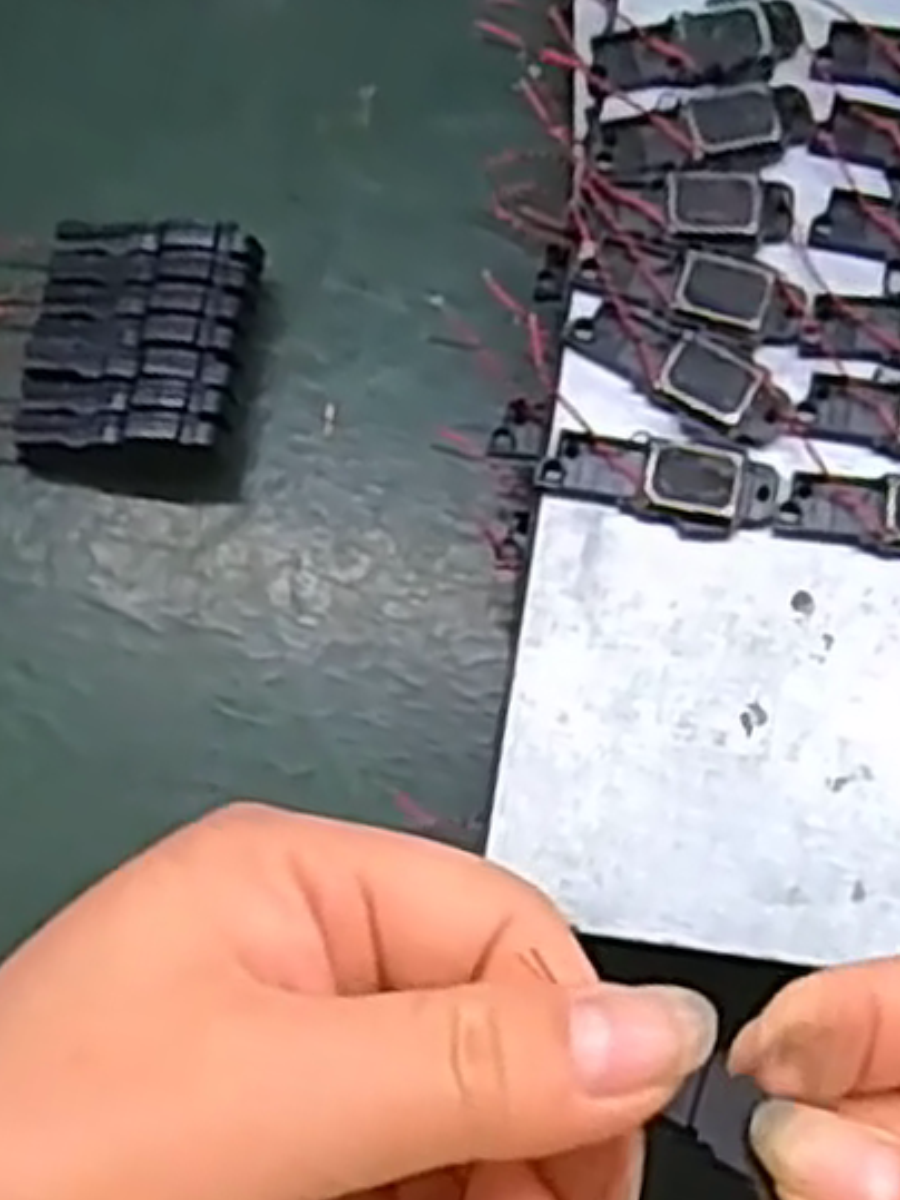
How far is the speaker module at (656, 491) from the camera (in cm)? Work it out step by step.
Edges: (540, 465), (778, 505)
Actual span ≈ 4.1 cm
Span in the image = √((778 − 540)² + (505 − 465)²) = 241 px
Focal length ≈ 1620 px
Depth = focal length × actual span ÷ span in the image = 1620 × 4.1 ÷ 241 = 27.6 cm
